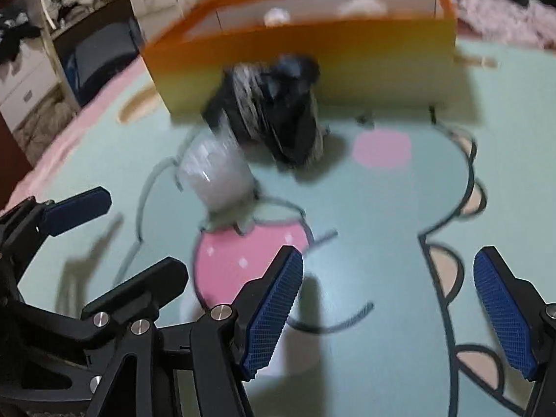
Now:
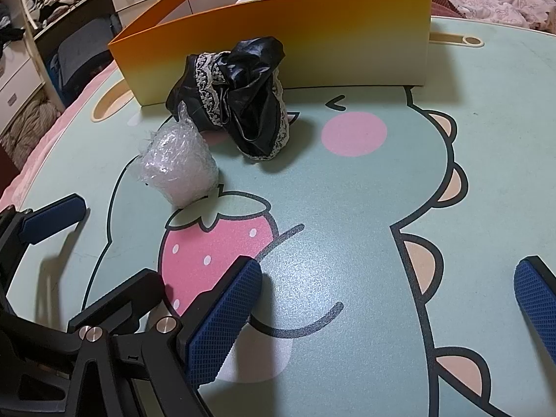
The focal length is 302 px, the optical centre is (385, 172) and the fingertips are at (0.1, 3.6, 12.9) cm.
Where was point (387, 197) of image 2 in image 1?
[413, 208]
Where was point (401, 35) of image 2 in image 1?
[426, 60]
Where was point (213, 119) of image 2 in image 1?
[251, 131]
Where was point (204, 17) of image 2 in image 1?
[242, 36]
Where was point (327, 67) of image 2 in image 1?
[357, 86]
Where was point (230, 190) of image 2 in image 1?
[266, 197]
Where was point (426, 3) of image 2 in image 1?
[451, 32]
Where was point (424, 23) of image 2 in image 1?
[449, 49]
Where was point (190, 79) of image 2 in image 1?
[229, 93]
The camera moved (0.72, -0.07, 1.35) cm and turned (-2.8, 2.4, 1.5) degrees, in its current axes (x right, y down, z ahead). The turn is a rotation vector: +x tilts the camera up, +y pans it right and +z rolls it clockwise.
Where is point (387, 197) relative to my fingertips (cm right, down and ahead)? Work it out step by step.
Match in image 1: (413, 208)
Lens distortion: small
With the camera's turn undone = (413, 208) rotated by (2.8, -2.4, -1.5) degrees = (401, 192)
Disparity in x = 401 - 387 = 14 px
Pixels from centre = 401 - 385 = 16 px
Depth = (focal length * move right - pixels from centre * move ahead) / disparity = (302 * 0.72 - 16 * 1.35) / 14 = (217.44 - 21.6) / 14 = 195.84 / 14 = 14.0 cm
Right of the camera = (x - centre x) * depth / focal length = (387 - 385) * 14.0 / 302 = 0.1 cm
Down from the camera = (y - centre y) * depth / focal length = (197 - 172) * 14.0 / 302 = 1.2 cm
Offset = (right, down, depth) - fingertips = (0.1, 1.2, 14.0) - (0.1, 3.6, 12.9) = (0.0, -2.4, 1.1) cm
If I closed now, would that point be between the fingertips? no
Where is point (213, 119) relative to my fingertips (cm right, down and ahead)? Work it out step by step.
Match in image 1: (251, 131)
Lens distortion: too large to triangulate
Depth: about 13.2 cm
Right of the camera: about -8.6 cm
Down from the camera: about -2.7 cm
Offset = (right, down, depth) - fingertips = (-8.6, -2.7, 13.2) - (0.1, 3.6, 12.9) = (-8.7, -6.3, 0.3) cm
If I closed now, would that point be between the fingertips? no
